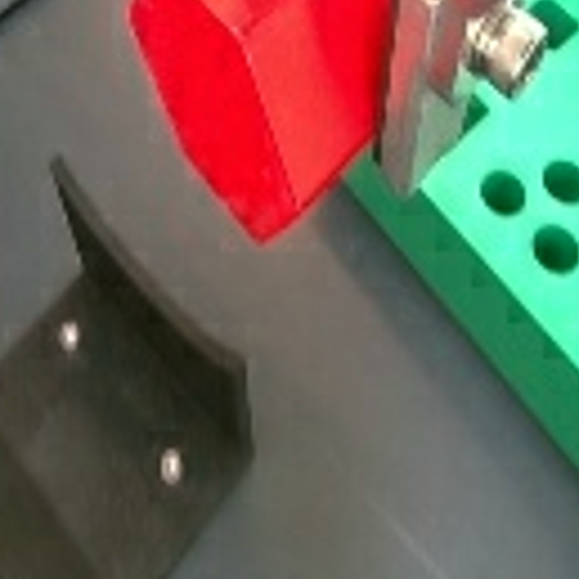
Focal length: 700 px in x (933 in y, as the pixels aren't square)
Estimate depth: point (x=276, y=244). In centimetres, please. 38.9 centimetres.
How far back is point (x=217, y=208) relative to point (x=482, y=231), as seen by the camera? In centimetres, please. 6.9 centimetres.
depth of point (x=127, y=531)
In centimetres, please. 32.1 centimetres.
